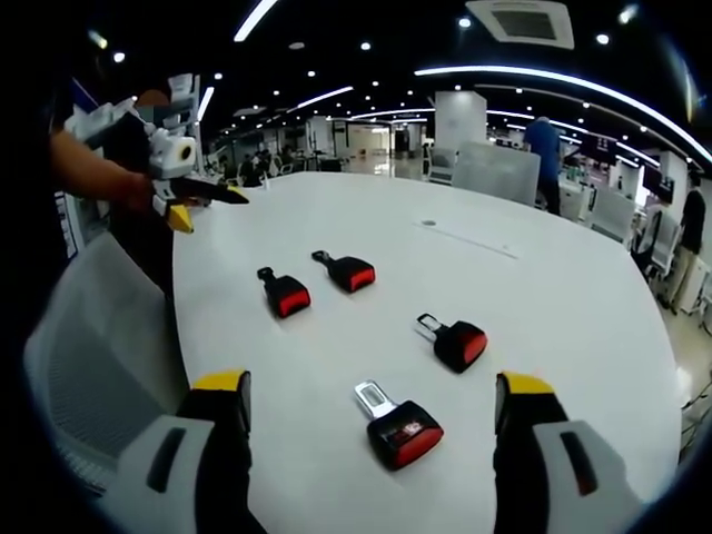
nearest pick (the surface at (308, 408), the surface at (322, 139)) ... The surface at (308, 408).
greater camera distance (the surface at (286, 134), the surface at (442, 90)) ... The surface at (286, 134).
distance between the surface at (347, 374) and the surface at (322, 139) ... 7.08 metres.
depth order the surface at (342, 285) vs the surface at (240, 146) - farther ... The surface at (240, 146).
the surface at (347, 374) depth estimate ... 0.23 metres.
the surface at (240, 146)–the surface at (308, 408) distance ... 7.21 metres.
